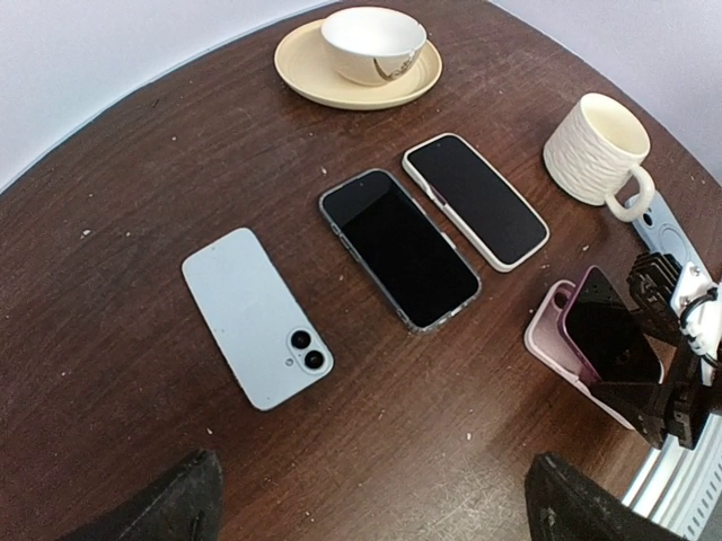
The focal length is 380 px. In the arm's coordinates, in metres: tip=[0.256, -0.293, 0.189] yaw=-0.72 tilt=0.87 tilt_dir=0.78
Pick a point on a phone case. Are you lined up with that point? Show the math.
Phone case: pixel (252, 312)
Where the gripper would land if lowered straight down: (354, 462)
Gap right in the picture ≈ -0.081 m
Gap up in the picture ≈ 0.108 m
Picture right, in the arm's axes = (cos(yaw), sin(yaw)) = (cos(-0.72), sin(-0.72)) = (0.752, -0.659)
Picture up, in the arm's axes = (-sin(yaw), cos(yaw)) = (0.659, 0.752)
Move = gap right × picture right + gap up × picture up = -0.081 × (0.752, -0.659) + 0.108 × (0.659, 0.752) = (0.010, 0.135) m
Goal = tip + move = (0.256, -0.293) + (0.010, 0.135) = (0.266, -0.158) m
Length of the move = √(0.010² + 0.135²) = 0.135 m
Lined up (within 0.02 m)? 0.135 ≥ 0.02, so no
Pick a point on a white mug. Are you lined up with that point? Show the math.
White mug: pixel (598, 147)
Where the gripper would land if lowered straight down: (354, 462)
Gap right in the picture ≈ 0.223 m
Gap up in the picture ≈ 0.258 m
Picture right, in the arm's axes = (cos(yaw), sin(yaw)) = (cos(-0.72), sin(-0.72)) = (0.752, -0.659)
Picture up, in the arm's axes = (-sin(yaw), cos(yaw)) = (0.659, 0.752)
Move = gap right × picture right + gap up × picture up = 0.223 × (0.752, -0.659) + 0.258 × (0.659, 0.752) = (0.338, 0.047) m
Goal = tip + move = (0.256, -0.293) + (0.338, 0.047) = (0.594, -0.246) m
Length of the move = √(0.338² + 0.047²) = 0.341 m
Lined up (within 0.02 m)? 0.341 ≥ 0.02, so no
